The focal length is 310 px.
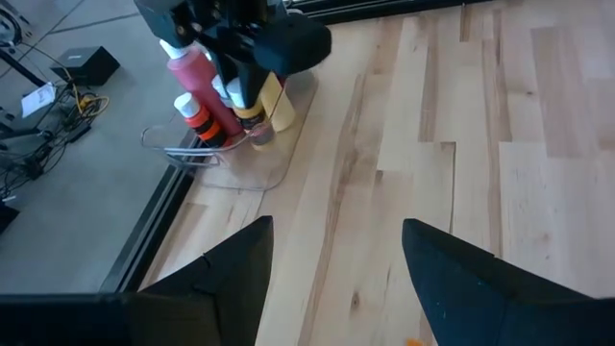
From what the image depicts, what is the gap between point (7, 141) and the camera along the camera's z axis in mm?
2510

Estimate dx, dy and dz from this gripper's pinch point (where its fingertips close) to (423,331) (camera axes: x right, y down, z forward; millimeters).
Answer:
(89, 117, 162)

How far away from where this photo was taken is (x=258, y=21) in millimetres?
277

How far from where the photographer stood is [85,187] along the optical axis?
2003 mm

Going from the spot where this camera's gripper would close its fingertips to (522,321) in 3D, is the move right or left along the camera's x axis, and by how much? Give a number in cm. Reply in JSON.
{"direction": "right", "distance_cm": 2.7}

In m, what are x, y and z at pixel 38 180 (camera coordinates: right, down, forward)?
(-1.959, 0.030, 2.224)

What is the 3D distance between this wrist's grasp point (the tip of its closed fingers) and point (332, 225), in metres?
0.25

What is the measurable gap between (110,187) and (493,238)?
84.75 inches

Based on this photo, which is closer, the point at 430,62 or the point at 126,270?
the point at 126,270

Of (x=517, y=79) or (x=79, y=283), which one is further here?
(x=79, y=283)

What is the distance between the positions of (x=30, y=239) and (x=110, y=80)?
1502 millimetres

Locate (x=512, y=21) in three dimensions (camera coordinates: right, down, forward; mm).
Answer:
(289, -220, 439)

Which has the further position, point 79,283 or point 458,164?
point 79,283

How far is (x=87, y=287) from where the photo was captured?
5.047ft

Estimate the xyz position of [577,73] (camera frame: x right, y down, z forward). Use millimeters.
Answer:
(313, -120, 362)

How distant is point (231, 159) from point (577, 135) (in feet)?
1.40

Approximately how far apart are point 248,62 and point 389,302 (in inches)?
10.20

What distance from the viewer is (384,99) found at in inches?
17.20

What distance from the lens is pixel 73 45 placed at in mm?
3421

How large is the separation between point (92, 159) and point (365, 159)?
7.799 feet

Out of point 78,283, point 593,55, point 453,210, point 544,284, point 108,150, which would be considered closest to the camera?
point 544,284

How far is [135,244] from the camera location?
416mm

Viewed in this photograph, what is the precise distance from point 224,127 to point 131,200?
1627 mm

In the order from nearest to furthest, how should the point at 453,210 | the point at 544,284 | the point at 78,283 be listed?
the point at 544,284
the point at 453,210
the point at 78,283

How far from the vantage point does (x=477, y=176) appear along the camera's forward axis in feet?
1.09

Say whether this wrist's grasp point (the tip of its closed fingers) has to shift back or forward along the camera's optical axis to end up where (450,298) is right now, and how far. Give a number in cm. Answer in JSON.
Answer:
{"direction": "back", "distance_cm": 3.3}

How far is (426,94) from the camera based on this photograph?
1.371 ft
